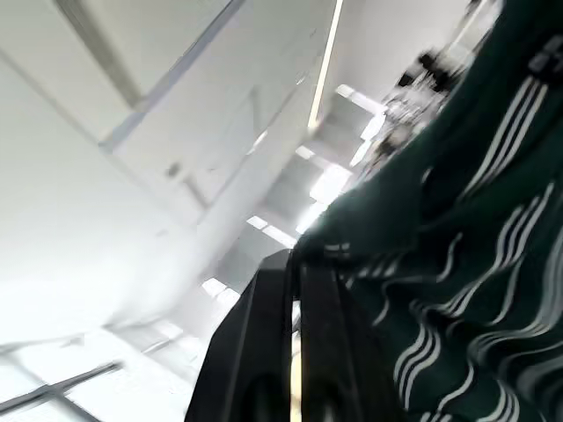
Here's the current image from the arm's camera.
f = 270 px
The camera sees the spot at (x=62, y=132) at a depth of 142.4 cm.
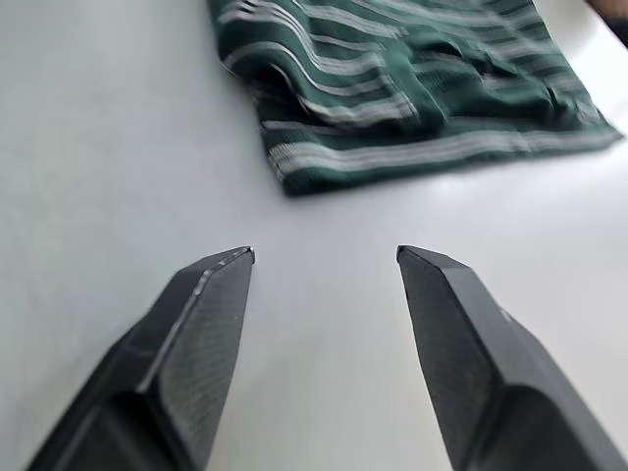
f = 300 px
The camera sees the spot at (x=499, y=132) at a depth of 20.7 cm.
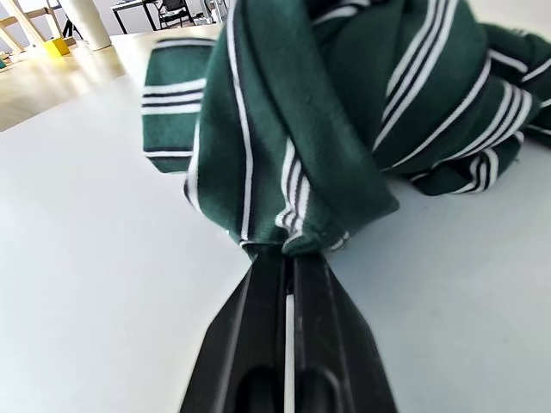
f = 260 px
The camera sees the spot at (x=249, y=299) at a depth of 6.5 cm.
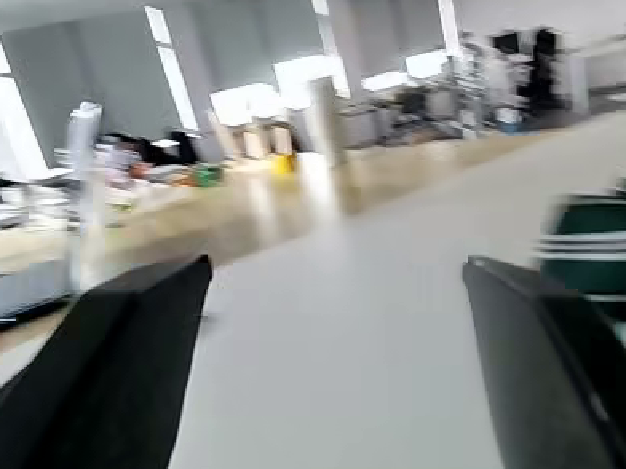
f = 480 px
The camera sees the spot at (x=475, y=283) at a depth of 9.5 cm.
